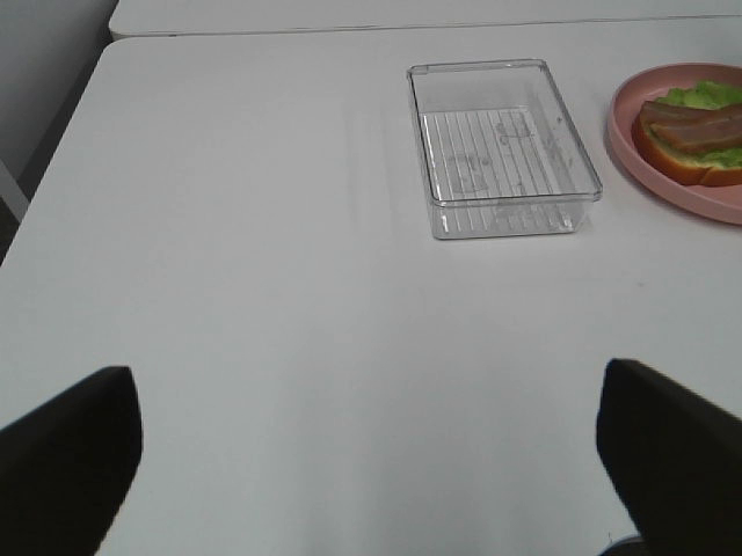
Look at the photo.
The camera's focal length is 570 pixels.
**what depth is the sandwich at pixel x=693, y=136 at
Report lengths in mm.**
505 mm.

